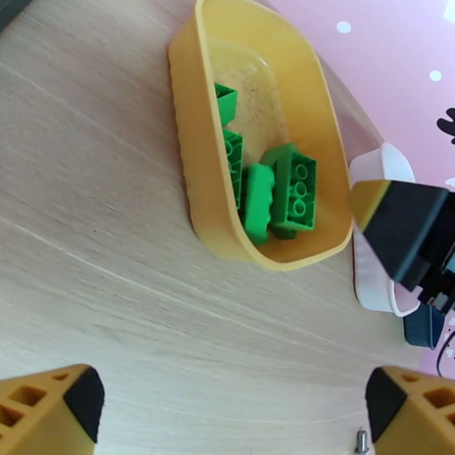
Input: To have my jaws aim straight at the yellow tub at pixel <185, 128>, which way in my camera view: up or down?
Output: up
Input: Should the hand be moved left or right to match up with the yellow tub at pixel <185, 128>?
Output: left
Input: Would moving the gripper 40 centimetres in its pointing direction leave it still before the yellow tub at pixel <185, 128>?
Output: no
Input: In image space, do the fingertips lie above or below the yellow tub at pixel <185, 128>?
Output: below
